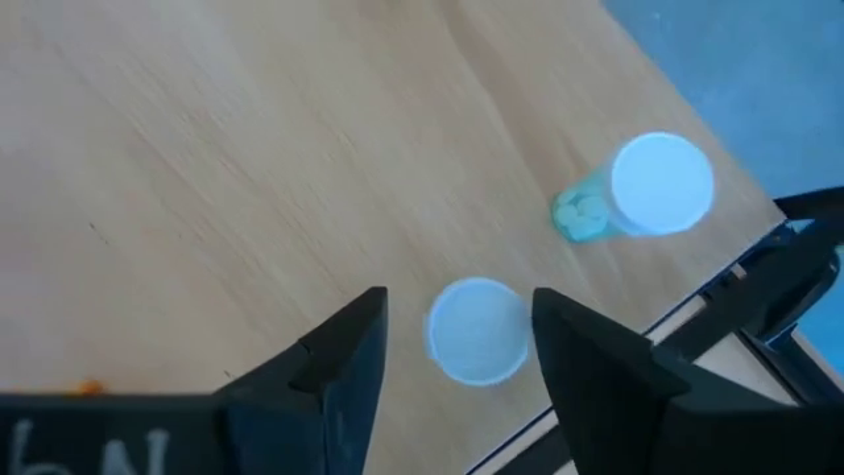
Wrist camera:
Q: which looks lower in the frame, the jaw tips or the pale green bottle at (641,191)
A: the jaw tips
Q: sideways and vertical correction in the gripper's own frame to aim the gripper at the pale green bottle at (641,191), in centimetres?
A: 4.6 centimeters right and 2.8 centimeters up
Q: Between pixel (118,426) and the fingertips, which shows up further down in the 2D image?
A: pixel (118,426)
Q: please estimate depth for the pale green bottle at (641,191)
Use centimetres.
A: 10.6 centimeters
